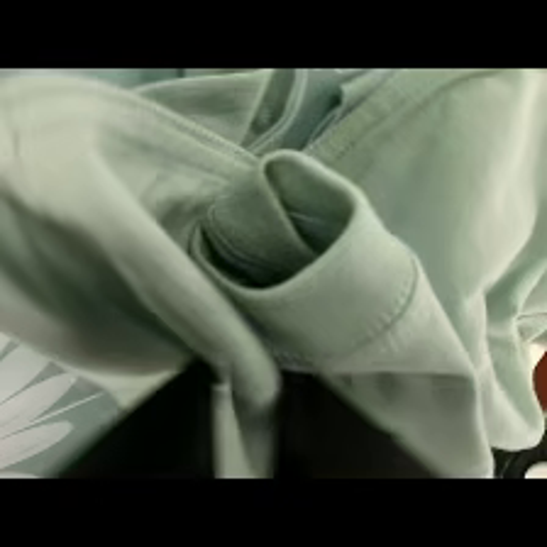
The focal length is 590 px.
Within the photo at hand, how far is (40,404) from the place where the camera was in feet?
0.60

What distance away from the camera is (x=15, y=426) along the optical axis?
0.18 metres

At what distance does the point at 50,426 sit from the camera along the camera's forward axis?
19.2 cm

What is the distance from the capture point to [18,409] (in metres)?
0.18

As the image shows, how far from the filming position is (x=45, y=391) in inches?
7.21
